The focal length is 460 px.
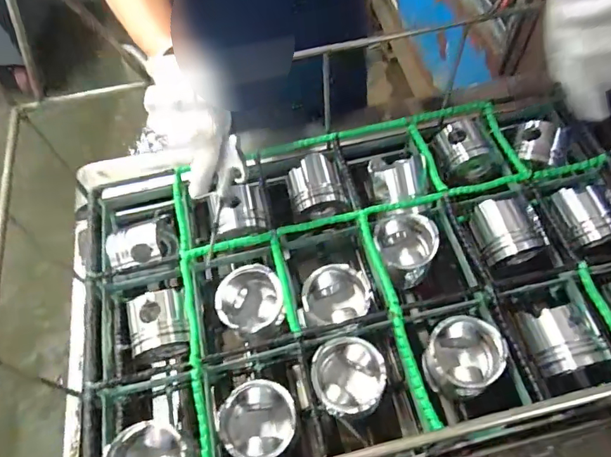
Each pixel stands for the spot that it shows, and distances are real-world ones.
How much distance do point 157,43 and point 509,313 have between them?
58.8 centimetres

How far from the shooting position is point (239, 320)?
0.659 metres

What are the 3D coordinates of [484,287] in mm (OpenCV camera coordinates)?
(245, 80, 622)

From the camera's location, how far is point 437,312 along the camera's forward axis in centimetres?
67.5

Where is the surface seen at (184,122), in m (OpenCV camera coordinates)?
(-0.145, -0.127, 0.552)

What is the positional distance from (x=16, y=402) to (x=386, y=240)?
1.232 m

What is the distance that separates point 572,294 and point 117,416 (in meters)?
0.651

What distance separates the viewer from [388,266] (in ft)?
2.127

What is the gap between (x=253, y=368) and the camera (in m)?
0.661

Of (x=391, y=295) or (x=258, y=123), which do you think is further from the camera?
(x=258, y=123)

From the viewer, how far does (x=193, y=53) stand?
55.0 cm

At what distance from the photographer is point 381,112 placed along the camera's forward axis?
2.104m

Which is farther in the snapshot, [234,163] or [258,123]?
[258,123]

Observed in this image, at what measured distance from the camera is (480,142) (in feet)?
2.486

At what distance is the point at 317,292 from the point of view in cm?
65.9

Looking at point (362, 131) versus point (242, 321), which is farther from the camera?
point (362, 131)

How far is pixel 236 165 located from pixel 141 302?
246mm

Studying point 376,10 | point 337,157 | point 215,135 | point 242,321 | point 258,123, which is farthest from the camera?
point 376,10

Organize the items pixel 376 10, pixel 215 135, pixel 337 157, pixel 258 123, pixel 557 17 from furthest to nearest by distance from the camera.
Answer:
1. pixel 376 10
2. pixel 258 123
3. pixel 337 157
4. pixel 215 135
5. pixel 557 17

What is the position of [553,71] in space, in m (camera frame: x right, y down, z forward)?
(0.271, -0.172, 0.497)

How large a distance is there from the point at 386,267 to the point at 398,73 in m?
1.549

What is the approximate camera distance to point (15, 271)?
1360 mm

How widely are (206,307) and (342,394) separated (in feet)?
0.818
